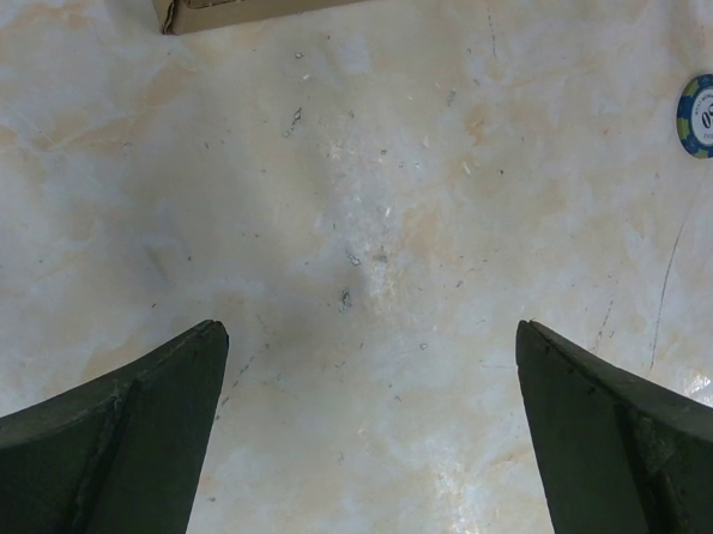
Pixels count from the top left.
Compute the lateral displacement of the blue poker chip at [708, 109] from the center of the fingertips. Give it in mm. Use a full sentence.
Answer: The side offset from the fingertips to the blue poker chip at [708, 109] works out to 167 millimetres to the right.
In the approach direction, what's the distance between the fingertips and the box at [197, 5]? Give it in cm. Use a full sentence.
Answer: In the gripper's forward direction, the gap from the tips to the box at [197, 5] measures 5.3 centimetres.
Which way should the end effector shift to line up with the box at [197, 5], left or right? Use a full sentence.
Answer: From the hand's current position, the box at [197, 5] is to the left.
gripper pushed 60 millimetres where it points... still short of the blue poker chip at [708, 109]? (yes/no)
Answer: yes
